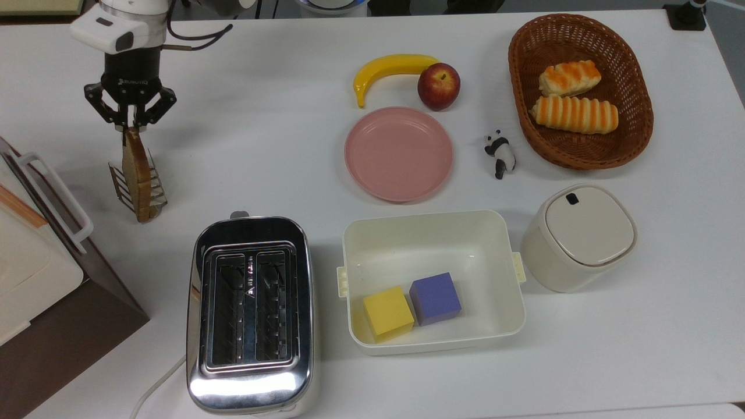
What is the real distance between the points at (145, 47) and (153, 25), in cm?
4.0
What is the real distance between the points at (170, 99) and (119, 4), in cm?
17.0
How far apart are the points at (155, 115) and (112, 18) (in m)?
0.175
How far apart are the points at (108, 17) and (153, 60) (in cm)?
8.1
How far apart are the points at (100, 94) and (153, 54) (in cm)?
10.7
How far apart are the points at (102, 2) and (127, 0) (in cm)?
4.1
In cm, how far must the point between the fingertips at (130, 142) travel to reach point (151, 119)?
5.9
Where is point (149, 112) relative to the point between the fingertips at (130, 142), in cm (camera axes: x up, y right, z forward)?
4.6, 3.7, -1.5
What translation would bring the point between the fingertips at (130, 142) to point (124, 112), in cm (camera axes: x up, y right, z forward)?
3.9, 1.6, -5.3
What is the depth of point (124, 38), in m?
0.680
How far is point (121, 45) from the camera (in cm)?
67.9
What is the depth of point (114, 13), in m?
0.686
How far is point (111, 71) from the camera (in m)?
0.744
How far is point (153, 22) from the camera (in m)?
0.709
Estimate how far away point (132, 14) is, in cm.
68.8
